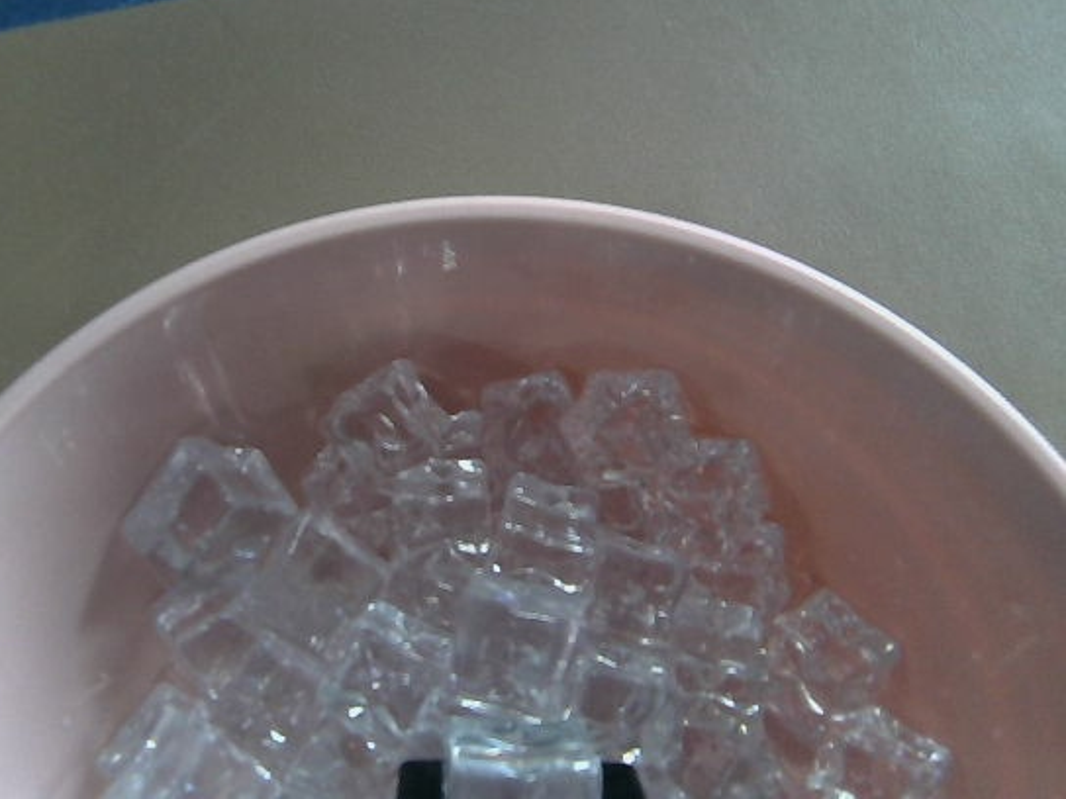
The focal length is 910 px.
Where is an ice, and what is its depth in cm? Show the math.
Position in the image: (214, 506)
Endpoints: (171, 570), (254, 451)
Apparent size = sqrt((254 - 171)^2 + (570 - 451)^2) = 145 px
Real size: about 2.9 cm
Distance = focal length * real size / apparent size = 910 * 2.9 / 145 = 18.2 cm
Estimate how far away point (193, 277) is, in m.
0.133
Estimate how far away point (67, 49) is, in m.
0.242
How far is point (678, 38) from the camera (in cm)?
23.4
